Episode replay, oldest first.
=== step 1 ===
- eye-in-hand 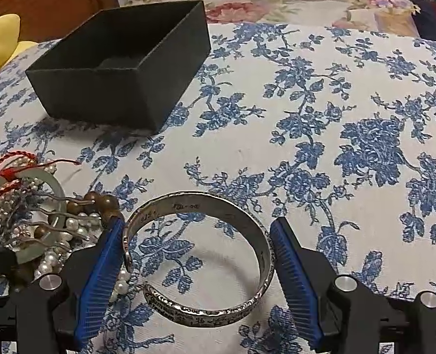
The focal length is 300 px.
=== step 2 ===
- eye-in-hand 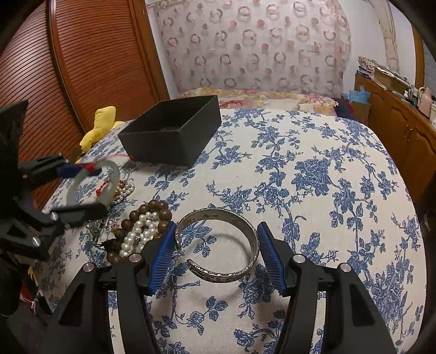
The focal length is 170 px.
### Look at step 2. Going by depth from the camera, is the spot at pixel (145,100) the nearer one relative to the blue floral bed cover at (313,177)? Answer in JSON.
{"estimate": false}

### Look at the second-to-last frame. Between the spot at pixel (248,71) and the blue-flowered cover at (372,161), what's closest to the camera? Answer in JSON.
{"estimate": "blue-flowered cover at (372,161)"}

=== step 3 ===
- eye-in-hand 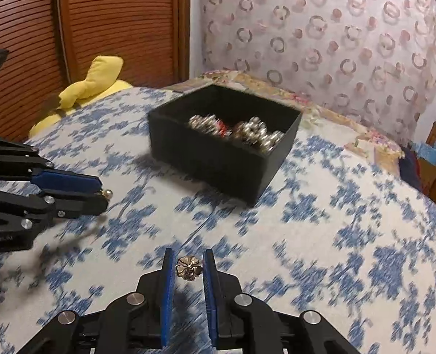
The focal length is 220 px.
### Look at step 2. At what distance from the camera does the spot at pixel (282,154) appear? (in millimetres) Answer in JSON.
{"estimate_mm": 208}

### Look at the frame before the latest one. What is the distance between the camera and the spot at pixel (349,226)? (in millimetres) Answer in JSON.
{"estimate_mm": 122}

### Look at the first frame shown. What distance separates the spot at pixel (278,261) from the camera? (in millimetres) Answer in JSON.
{"estimate_mm": 109}

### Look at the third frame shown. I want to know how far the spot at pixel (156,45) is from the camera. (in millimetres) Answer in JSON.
{"estimate_mm": 1055}

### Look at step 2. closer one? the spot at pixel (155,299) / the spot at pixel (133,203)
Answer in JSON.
{"estimate": "spot at pixel (155,299)"}

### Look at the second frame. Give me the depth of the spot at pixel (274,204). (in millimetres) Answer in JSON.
{"estimate_mm": 160}

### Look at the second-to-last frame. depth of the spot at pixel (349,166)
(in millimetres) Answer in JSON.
{"estimate_mm": 171}

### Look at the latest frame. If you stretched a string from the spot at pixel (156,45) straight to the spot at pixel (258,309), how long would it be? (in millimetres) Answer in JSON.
{"estimate_mm": 1301}

